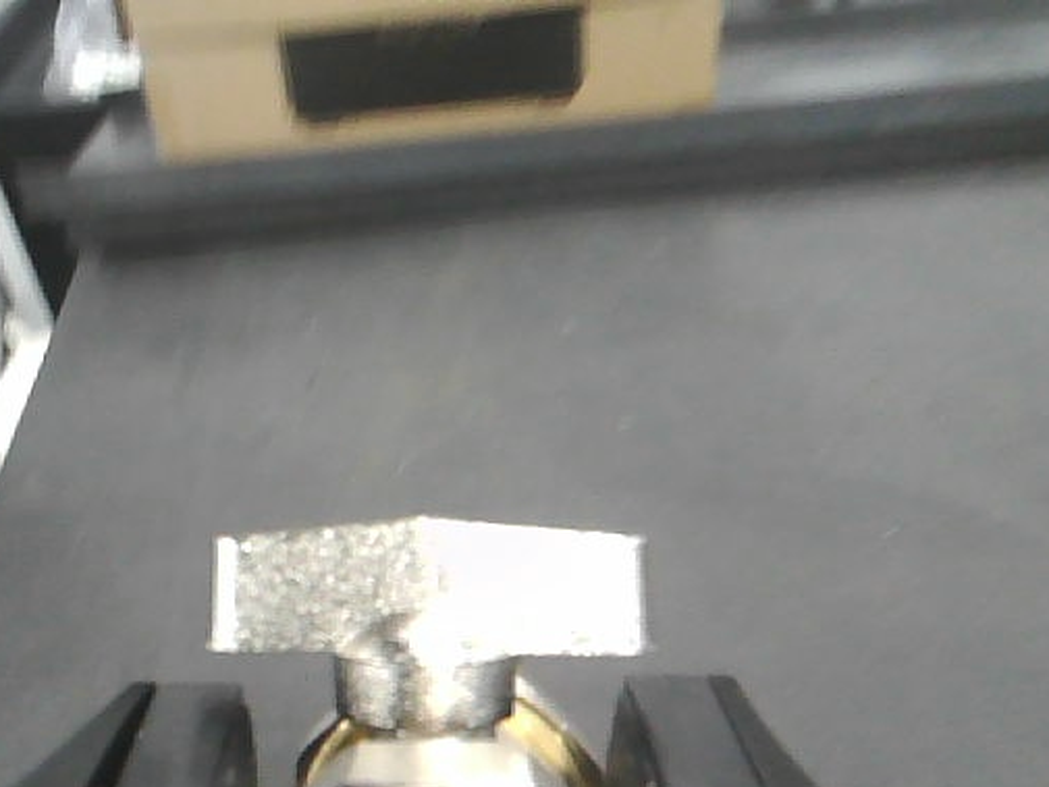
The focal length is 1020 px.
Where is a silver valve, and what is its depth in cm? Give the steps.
Position in the image: (426, 607)
Edges: (427, 518), (427, 731)
Size in the image = 731 − 518 = 213 px
Physical size ≈ 2.2 cm
Depth = focal length × physical size / size in the image = 1020 × 2.2 / 213 = 10.5 cm
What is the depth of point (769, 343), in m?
0.748
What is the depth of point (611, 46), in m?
0.849
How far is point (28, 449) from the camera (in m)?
0.734
